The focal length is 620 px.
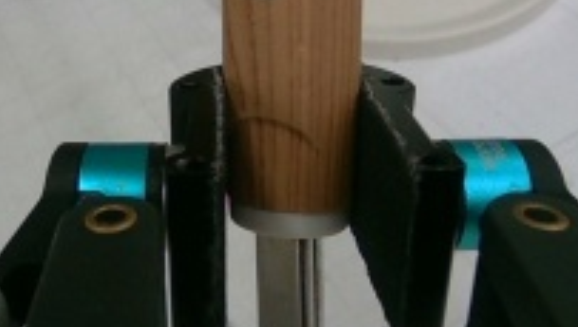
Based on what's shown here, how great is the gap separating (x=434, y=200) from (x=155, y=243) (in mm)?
34

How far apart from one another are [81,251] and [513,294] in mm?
44

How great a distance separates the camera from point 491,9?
0.296m

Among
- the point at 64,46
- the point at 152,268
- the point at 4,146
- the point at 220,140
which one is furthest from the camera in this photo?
the point at 64,46

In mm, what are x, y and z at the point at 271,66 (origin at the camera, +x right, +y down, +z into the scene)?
(-3, -14, 90)

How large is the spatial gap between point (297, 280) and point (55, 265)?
0.149 feet

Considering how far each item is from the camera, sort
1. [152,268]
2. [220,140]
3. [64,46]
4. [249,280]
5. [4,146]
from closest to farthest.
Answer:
[152,268] < [220,140] < [249,280] < [4,146] < [64,46]

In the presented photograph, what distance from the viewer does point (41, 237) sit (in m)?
0.072

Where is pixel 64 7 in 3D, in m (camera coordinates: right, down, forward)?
(-0.127, -0.088, 0.332)

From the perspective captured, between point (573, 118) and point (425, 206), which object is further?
point (573, 118)

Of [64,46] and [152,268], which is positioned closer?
[152,268]

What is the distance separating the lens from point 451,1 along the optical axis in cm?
29.7

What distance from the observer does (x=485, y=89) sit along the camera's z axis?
0.939 feet

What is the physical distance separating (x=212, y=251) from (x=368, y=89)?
0.117 feet

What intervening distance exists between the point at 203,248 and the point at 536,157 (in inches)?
1.72

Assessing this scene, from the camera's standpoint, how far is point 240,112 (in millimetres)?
93

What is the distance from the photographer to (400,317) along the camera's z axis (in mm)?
85

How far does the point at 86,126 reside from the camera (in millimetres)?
280

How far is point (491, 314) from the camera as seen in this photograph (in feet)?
0.244

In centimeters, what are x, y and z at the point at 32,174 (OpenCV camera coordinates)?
(-11.4, 0.5, 26.5)

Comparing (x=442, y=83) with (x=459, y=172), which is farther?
(x=442, y=83)

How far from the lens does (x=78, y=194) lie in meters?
0.077

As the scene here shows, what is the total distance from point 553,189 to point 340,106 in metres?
0.031
